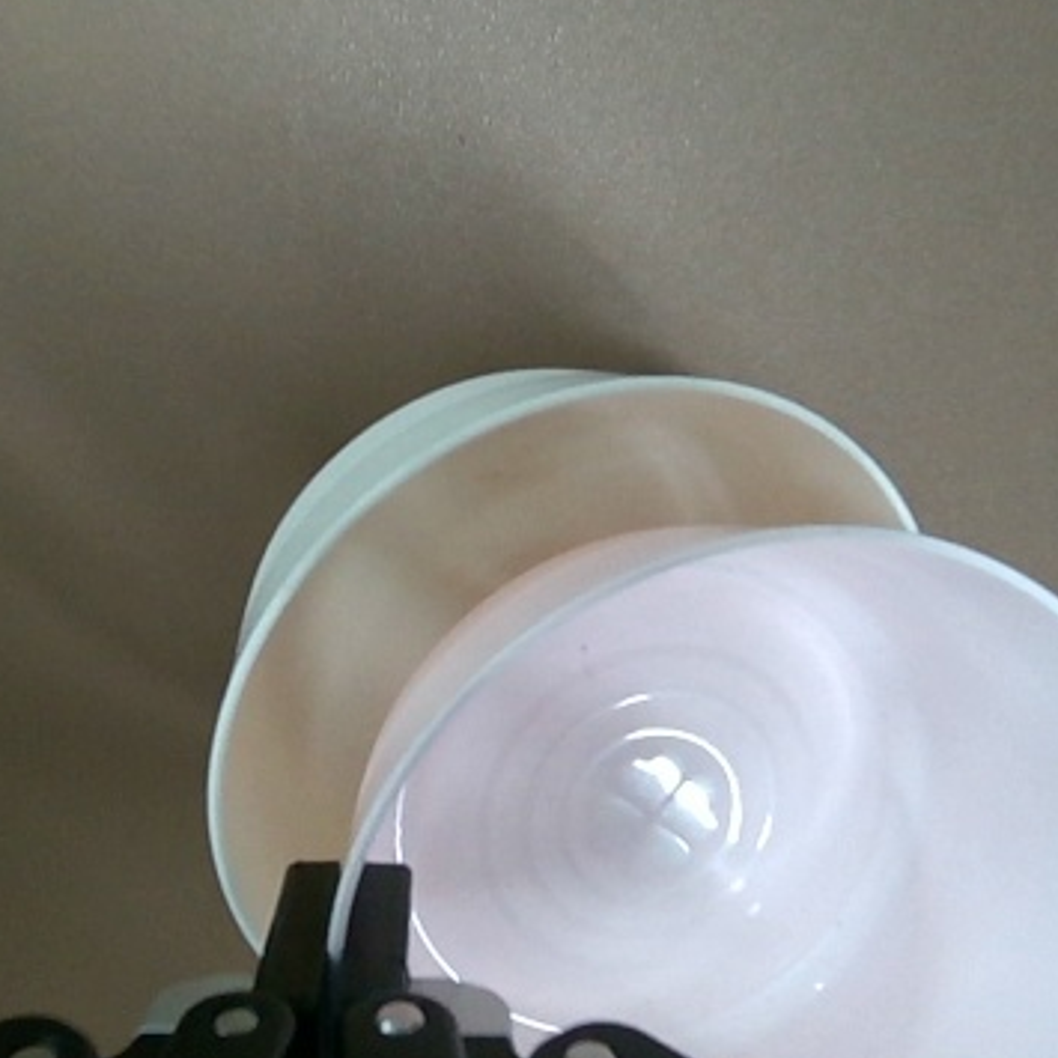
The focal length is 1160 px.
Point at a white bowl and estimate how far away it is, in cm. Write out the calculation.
Location: (379, 573)
Endpoints: (213, 751), (770, 394)
Size in the image = √((770 − 213)² + (751 − 394)²) = 662 px
Real size ≈ 11.6 cm
Depth = focal length × real size / size in the image = 1160 × 11.6 / 662 = 20.3 cm
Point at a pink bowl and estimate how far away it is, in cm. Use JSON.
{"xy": [824, 782], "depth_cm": 19.1}
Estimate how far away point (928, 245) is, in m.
0.218
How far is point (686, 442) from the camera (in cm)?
20.8
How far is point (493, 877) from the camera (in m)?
0.195
